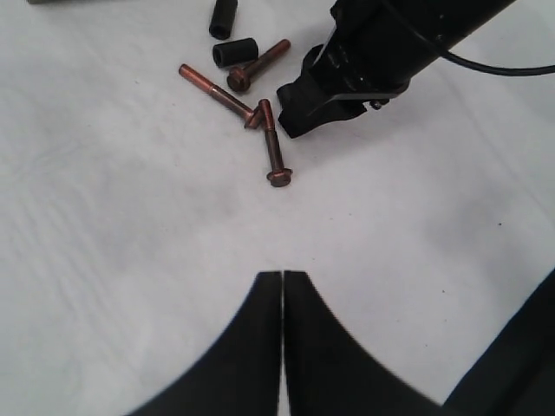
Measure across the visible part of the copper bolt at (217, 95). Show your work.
Real span ≈ 7.5 cm
Edge pixels: (179, 70), (260, 124)
Span in pixels = √((260 − 179)² + (124 − 70)²) = 97 px
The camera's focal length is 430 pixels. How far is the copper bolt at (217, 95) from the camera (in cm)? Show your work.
Depth = focal length × real span ÷ span in pixels = 430 × 7.5 ÷ 97 = 33.2 cm
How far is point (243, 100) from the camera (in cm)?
35.5
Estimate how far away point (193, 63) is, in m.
0.348
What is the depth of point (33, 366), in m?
0.255
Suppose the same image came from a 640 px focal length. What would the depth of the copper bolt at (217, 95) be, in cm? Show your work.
Depth = focal length × real span ÷ span in pixels = 640 × 7.5 ÷ 97 = 49.5 cm
